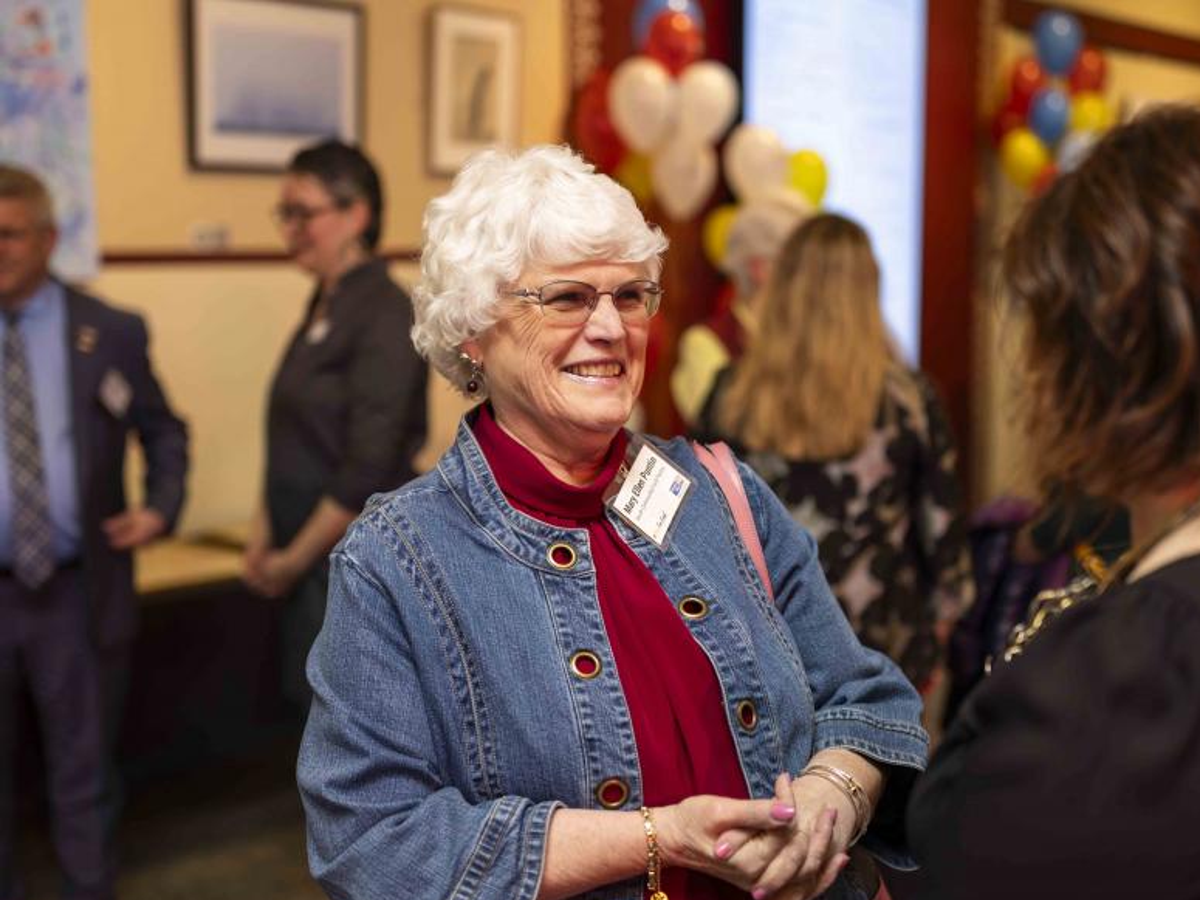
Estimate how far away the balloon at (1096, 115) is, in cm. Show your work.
Edges: (1070, 112), (1116, 112)
Physical size ~ 22.7 cm
Apparent size = 1116 - 1070 = 46 px
Focal length ~ 1480 px
Depth = focal length * physical size / apparent size = 1480 * 22.7 / 46 = 730.3 cm
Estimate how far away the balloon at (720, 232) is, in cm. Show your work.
Edges: (729, 203), (715, 268)
Physical size ~ 24.2 cm
Apparent size = sqrt((729 - 715)**2 + (268 - 203)**2) = 66 px
Depth = focal length * physical size / apparent size = 1480 * 24.2 / 66 = 542.7 cm
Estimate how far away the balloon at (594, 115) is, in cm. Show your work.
Edges: (590, 75), (610, 175)
Physical size ~ 34.4 cm
Apparent size = sqrt((610 - 590)**2 + (175 - 75)**2) = 102 px
Depth = focal length * physical size / apparent size = 1480 * 34.4 / 102 = 499.1 cm
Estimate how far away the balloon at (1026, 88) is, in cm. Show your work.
Edges: (1024, 56), (1024, 113)
Physical size ~ 27.7 cm
Apparent size = 113 - 56 = 57 px
Depth = focal length * physical size / apparent size = 1480 * 27.7 / 57 = 719.2 cm
